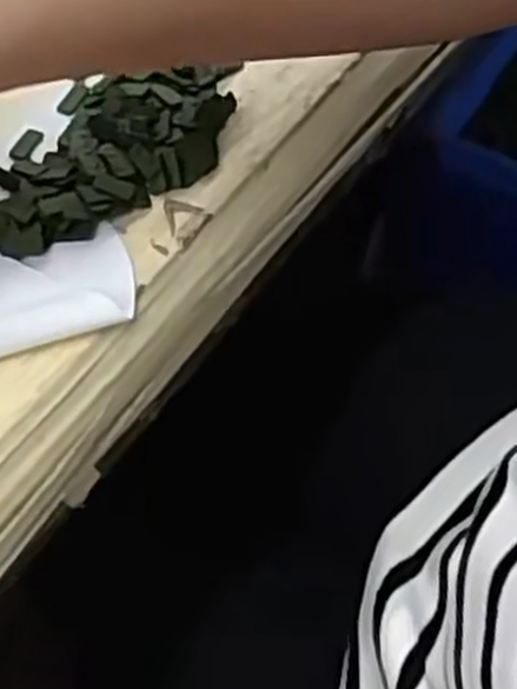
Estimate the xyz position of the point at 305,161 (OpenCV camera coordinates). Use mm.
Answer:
(17, -66, 332)

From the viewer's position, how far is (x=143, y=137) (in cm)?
31.7

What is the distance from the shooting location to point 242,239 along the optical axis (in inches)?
12.67

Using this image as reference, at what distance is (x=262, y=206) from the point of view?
1.061ft

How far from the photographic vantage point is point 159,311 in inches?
11.92

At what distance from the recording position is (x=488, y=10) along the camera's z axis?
0.894 feet

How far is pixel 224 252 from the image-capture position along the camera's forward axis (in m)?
0.317

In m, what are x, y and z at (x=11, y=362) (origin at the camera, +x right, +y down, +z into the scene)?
(-0.075, 0.004, 0.289)

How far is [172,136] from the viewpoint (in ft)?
1.038

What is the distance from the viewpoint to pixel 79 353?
11.41 inches

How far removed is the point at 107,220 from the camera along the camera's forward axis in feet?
1.016

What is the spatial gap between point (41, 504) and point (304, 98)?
16.3cm

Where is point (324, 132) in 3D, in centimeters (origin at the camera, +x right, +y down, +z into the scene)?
(2.4, -7.7, 33.2)
